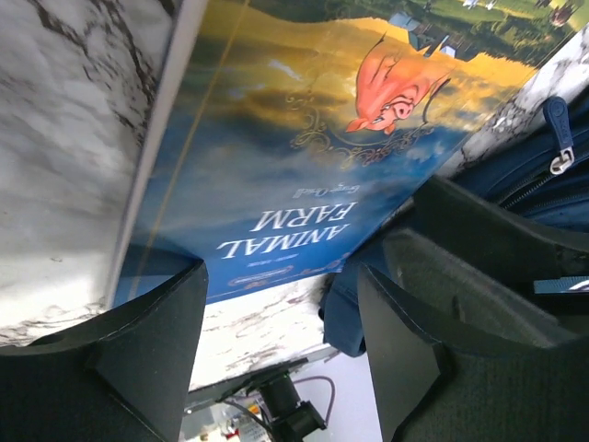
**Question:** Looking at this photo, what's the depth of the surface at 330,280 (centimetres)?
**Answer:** About 30.6 cm

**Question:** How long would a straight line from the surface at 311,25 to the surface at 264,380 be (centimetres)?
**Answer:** About 63.1 cm

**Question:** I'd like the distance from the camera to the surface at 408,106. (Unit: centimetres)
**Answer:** About 12.3 cm

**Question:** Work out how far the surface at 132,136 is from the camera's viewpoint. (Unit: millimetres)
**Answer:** About 92 mm

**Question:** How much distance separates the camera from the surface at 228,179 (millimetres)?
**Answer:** About 110 mm

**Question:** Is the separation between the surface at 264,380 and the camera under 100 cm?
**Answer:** Yes

